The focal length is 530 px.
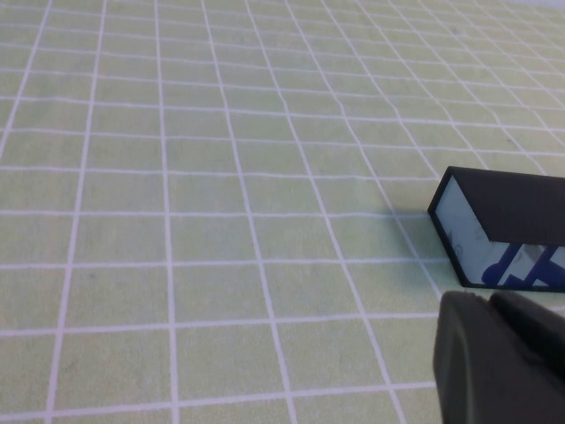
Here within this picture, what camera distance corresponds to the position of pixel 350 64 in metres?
0.505

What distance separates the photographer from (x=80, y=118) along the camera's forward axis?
0.361 m

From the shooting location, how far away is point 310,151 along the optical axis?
0.379 metres

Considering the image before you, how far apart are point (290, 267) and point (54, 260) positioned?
0.120m

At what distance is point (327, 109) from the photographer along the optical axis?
431mm

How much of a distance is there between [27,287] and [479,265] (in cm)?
23.0

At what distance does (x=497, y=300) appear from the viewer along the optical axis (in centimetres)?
10.5

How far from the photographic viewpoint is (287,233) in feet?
1.013

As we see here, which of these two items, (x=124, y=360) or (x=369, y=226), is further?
(x=369, y=226)

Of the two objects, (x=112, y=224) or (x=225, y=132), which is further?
(x=225, y=132)

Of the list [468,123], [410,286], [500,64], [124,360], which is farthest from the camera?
[500,64]

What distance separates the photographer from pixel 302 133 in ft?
1.299

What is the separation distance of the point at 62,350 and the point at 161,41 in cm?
32.3

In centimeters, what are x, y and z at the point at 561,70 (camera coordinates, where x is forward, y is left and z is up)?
(59.3, -31.2, 16.5)

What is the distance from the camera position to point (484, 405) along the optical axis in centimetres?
6.6

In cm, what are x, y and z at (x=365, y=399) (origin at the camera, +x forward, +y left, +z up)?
(23.5, -3.8, -7.9)

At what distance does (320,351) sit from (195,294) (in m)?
0.066

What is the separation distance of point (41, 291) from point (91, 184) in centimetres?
8.4

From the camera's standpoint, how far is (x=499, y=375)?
2.96 inches

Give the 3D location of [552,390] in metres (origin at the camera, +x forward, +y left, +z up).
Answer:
(0.072, -0.037, -0.023)

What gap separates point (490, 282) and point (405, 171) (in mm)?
111

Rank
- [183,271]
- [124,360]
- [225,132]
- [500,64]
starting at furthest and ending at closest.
[500,64] → [225,132] → [183,271] → [124,360]

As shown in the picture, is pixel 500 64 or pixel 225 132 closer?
pixel 225 132
